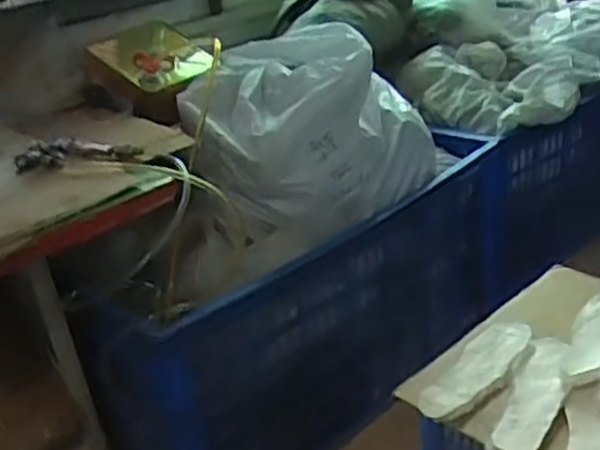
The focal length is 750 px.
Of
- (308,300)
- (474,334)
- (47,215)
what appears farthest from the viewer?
(308,300)

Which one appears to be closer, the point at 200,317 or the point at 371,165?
the point at 200,317

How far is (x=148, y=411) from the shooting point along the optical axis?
4.412 ft

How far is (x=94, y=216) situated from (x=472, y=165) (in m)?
0.95

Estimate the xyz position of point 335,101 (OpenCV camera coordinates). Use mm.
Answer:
(71, -242, 1473)

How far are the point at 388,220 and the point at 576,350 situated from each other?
0.50 meters

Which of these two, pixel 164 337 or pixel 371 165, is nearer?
pixel 164 337

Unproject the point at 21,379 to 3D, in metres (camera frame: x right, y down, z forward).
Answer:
(-0.503, 0.279, 1.364)

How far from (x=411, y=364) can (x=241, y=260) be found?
574 mm

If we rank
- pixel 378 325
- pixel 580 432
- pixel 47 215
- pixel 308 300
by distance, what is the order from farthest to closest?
pixel 378 325
pixel 308 300
pixel 47 215
pixel 580 432

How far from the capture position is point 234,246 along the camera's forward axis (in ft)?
5.01

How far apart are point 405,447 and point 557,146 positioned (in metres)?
0.97

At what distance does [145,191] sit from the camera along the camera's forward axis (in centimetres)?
125.4

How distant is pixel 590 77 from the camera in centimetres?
201.3

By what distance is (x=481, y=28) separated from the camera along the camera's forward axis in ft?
7.23

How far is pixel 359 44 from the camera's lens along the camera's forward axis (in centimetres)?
153.9

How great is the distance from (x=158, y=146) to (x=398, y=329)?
73.0 cm

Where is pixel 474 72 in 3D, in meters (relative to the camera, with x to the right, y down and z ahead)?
(0.478, -0.415, 2.035)

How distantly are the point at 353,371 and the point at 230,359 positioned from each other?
15.42 inches

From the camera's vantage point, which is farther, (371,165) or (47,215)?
(371,165)

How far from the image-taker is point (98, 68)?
5.471 ft

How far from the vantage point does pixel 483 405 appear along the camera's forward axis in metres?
1.12

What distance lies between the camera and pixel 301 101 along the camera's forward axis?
1422mm
